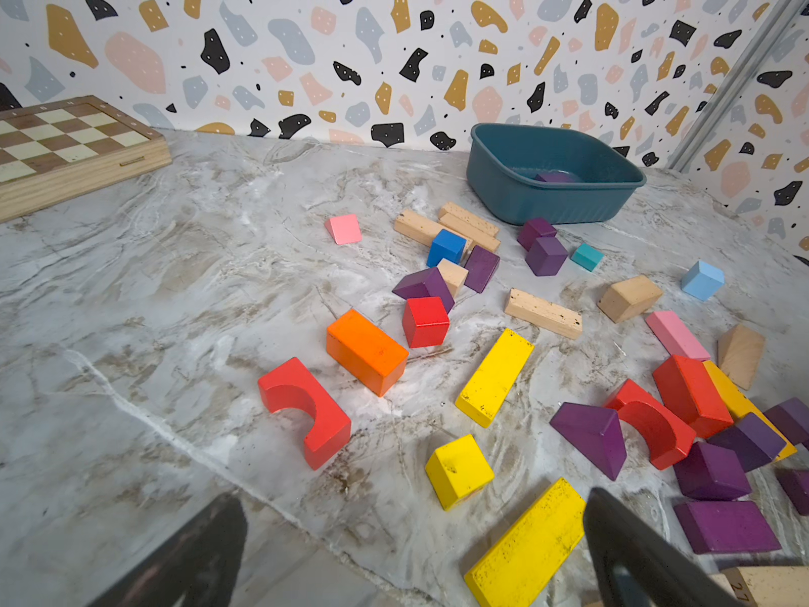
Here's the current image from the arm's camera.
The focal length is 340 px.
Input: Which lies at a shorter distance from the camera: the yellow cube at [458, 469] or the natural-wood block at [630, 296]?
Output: The yellow cube sits closer.
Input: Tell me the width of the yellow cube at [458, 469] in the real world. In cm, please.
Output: About 3.5 centimeters across.
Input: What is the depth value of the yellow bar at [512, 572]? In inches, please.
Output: I'd say 7.2 inches.
